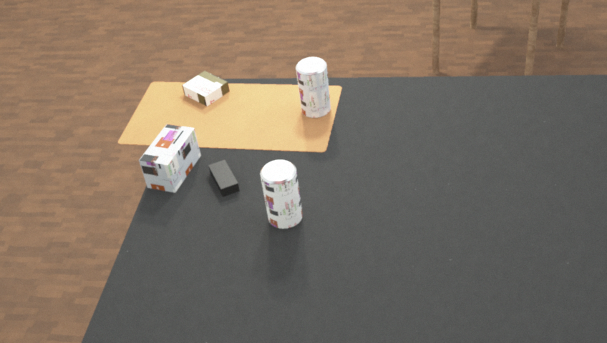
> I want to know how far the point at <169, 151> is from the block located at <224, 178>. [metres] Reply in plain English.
The estimated distance from the block located at <224, 178> to the point at <169, 151> is 0.12 meters.
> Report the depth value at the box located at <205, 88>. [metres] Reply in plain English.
The camera sees the box located at <205, 88> at a depth of 1.80 meters.
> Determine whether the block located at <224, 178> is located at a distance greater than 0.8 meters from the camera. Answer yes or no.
yes
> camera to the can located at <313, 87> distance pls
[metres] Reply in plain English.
The depth of the can located at <313, 87> is 1.66 meters.
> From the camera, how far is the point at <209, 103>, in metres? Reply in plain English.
In camera coordinates, the point at <209, 103> has a depth of 1.80 meters.
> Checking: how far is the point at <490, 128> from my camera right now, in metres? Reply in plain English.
The distance from the camera to the point at <490, 128> comes out to 1.64 meters.
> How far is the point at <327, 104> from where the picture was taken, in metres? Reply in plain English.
In camera coordinates, the point at <327, 104> has a depth of 1.71 meters.
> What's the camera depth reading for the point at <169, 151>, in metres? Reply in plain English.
The point at <169, 151> is at a depth of 1.57 meters.
